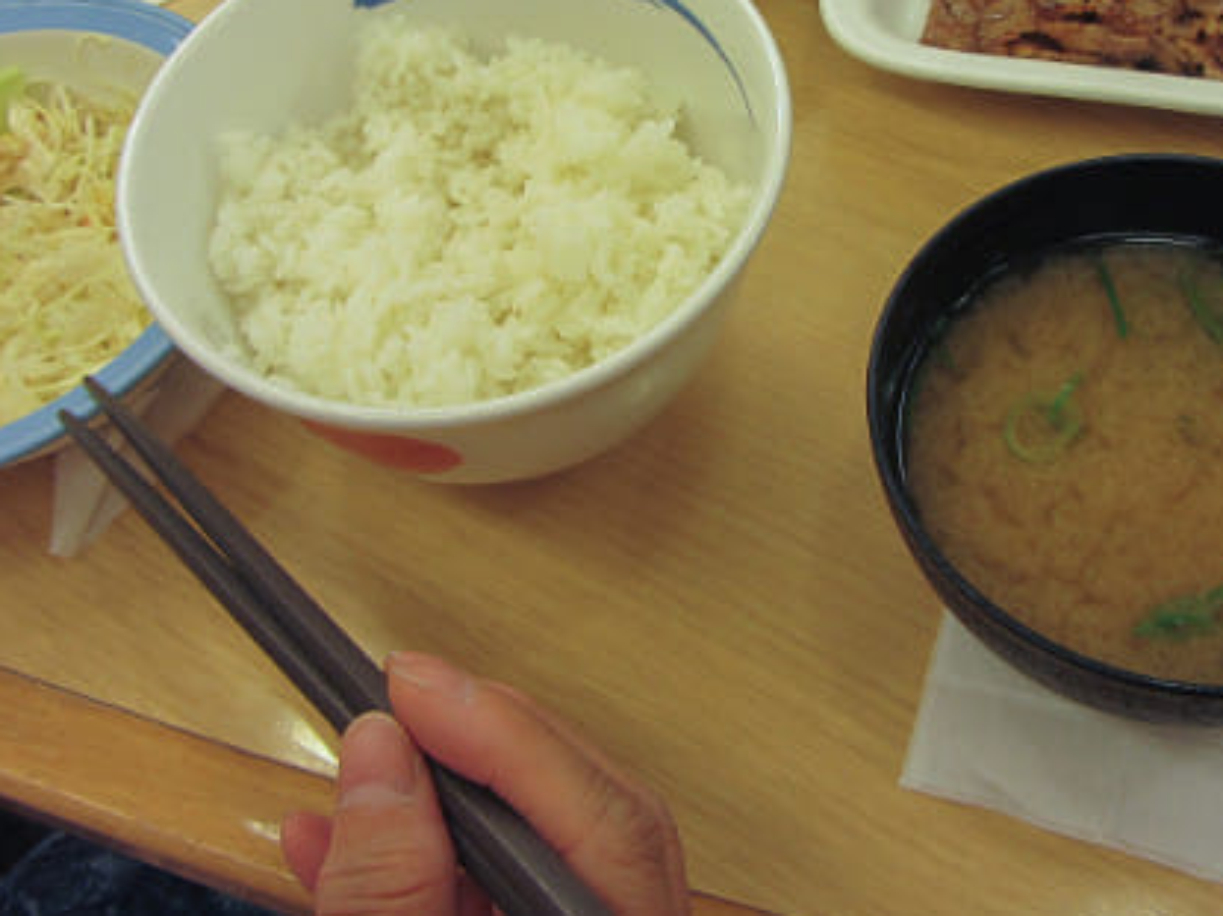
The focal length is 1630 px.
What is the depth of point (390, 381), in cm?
31.5
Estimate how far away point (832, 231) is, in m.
0.392
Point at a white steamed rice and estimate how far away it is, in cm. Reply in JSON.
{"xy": [464, 222], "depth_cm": 34.5}
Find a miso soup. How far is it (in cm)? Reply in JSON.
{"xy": [1180, 460], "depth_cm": 31.1}
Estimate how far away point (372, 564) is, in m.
0.349
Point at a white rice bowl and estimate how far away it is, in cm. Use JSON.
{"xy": [511, 225], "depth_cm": 34.2}
